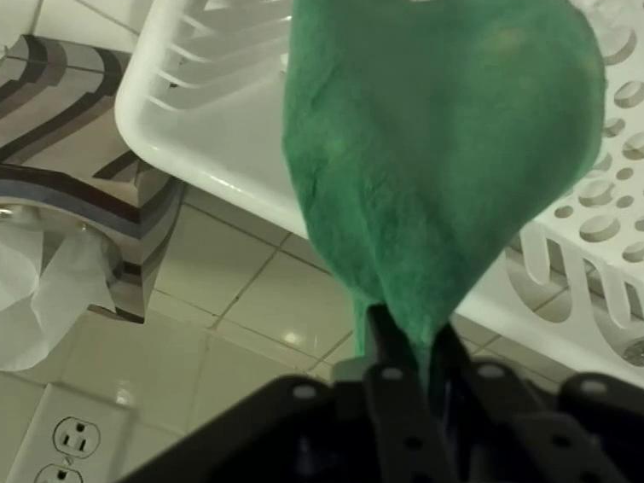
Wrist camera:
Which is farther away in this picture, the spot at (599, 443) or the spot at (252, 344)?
The spot at (252, 344)

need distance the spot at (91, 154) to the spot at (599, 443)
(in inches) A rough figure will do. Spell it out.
Eleven inches

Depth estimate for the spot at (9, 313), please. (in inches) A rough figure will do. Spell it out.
Eleven inches

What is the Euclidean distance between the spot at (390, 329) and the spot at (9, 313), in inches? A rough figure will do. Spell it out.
Eight inches

